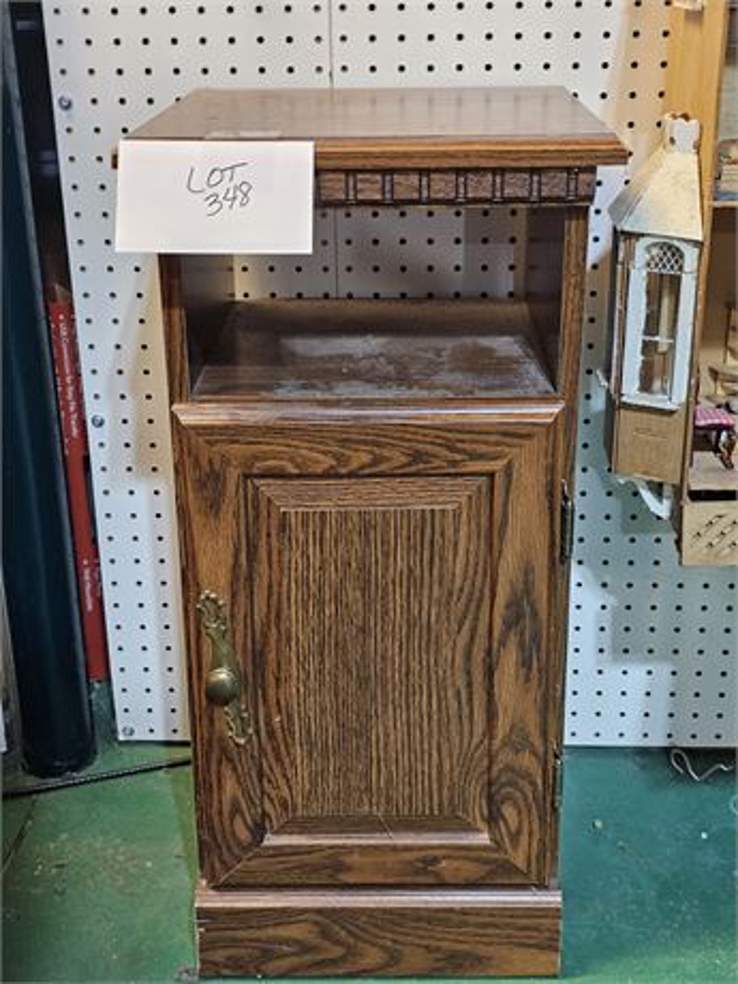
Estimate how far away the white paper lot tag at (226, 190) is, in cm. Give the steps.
Endpoints: (115, 196), (314, 199)
Actual size ≈ 15.6 cm
Size in pixels = sqrt((314 - 115)^2 + (199 - 196)^2) = 199 px
Focal length ≈ 1260 px
Depth = focal length * actual size / size in pixels = 1260 * 15.6 / 199 = 98.8 cm
